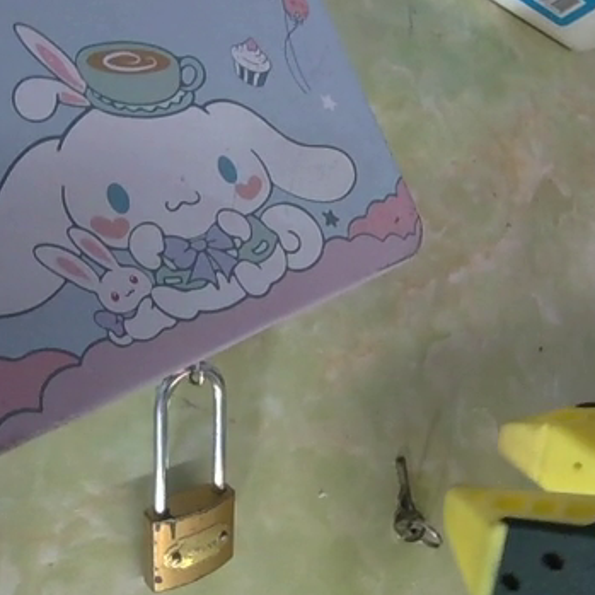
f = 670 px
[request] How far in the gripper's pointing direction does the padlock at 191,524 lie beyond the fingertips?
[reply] 7.0 centimeters
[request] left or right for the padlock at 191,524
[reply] Left
